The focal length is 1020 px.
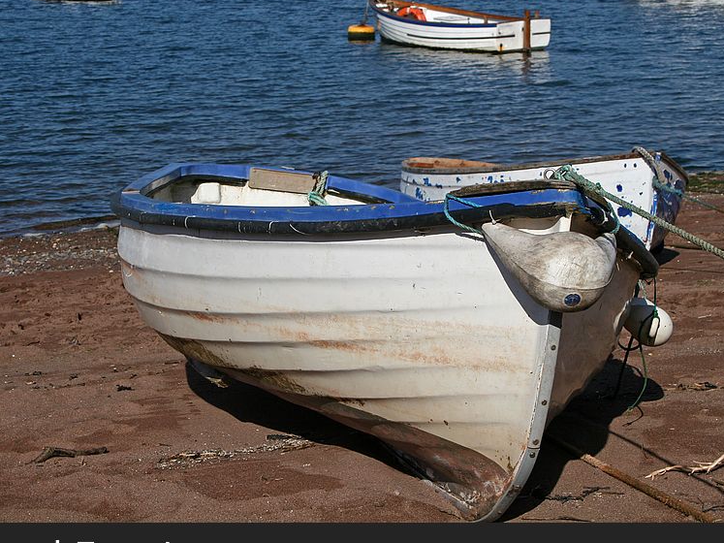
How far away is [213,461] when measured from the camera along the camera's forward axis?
218 inches

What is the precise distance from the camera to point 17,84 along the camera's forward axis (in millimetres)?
23574

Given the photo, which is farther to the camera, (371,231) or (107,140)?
(107,140)

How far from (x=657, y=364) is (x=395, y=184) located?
792 centimetres

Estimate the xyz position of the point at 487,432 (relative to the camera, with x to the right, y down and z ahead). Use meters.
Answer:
(0.58, 0.74, 4.71)

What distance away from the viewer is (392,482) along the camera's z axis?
17.2ft

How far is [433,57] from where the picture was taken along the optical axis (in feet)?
90.7

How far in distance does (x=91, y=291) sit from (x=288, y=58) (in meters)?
18.5

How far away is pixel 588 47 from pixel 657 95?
750 cm

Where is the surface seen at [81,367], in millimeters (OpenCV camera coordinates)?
(-1972, 672, 7240)

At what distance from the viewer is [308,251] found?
489cm

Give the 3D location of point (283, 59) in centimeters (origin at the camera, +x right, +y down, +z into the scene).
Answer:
(-204, -551, 2665)

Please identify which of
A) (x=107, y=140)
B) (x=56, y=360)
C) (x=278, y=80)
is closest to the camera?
(x=56, y=360)

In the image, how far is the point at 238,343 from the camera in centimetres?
544

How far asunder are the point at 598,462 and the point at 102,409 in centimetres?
301

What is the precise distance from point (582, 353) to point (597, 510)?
2.44ft

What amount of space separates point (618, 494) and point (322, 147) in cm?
1263

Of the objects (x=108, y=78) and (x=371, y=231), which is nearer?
(x=371, y=231)

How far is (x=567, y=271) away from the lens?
13.5ft

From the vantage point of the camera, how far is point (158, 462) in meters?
5.54

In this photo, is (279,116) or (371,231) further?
(279,116)

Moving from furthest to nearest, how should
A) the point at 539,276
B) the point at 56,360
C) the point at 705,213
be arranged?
the point at 705,213 → the point at 56,360 → the point at 539,276

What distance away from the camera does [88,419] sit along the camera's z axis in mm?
6141
